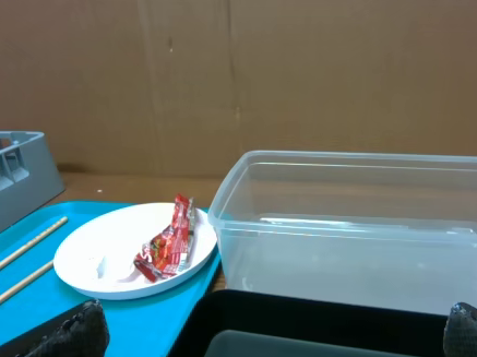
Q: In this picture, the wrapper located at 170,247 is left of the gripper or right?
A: left
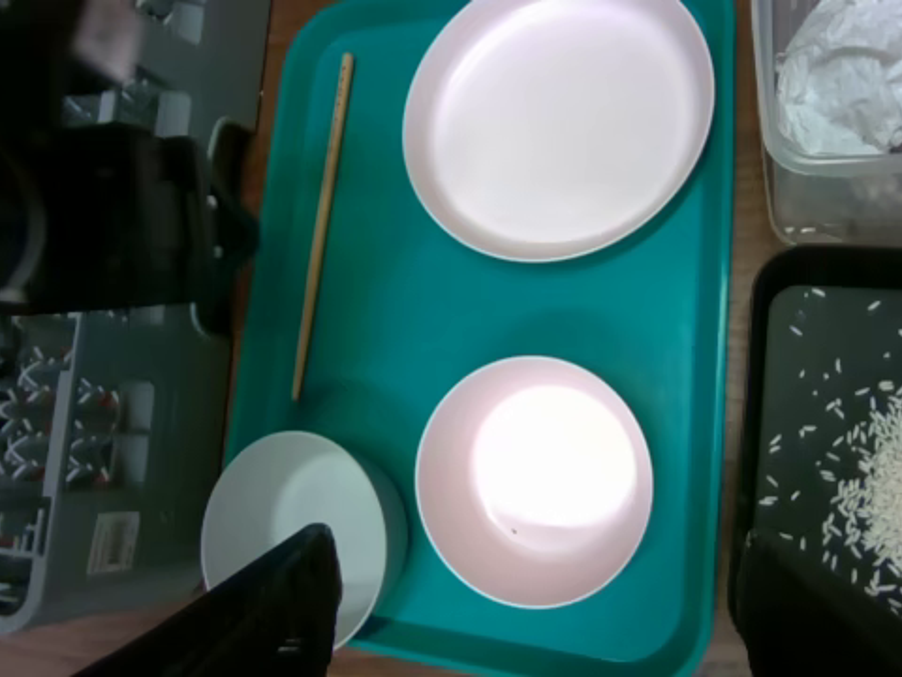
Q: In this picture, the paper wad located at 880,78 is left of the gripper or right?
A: right
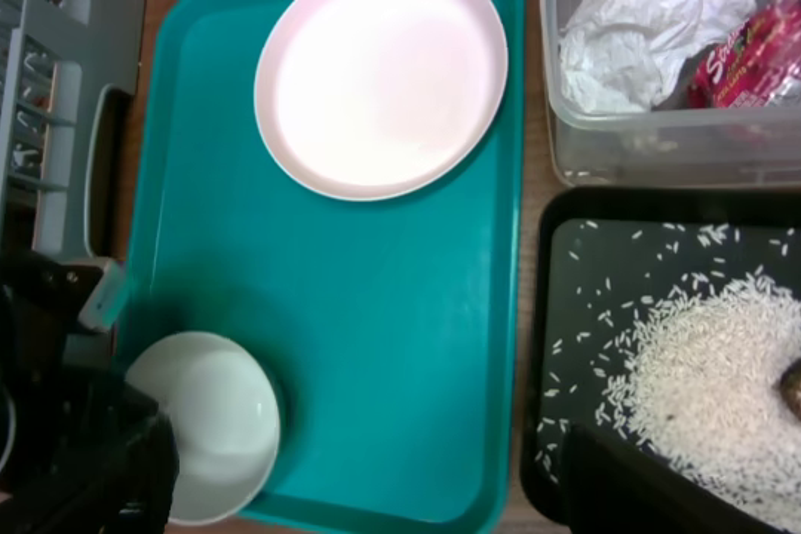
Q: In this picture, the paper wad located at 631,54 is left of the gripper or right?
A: right
